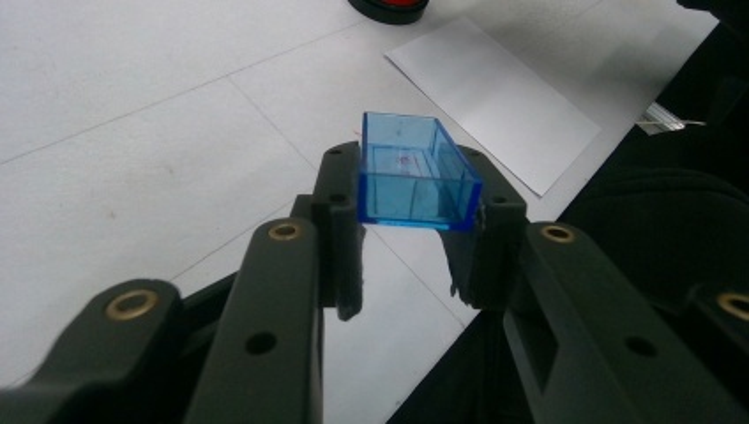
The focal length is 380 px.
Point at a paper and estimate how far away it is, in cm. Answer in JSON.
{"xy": [532, 128], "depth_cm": 28.0}
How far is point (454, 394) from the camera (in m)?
0.179
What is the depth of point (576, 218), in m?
0.251
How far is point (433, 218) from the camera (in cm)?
9.4
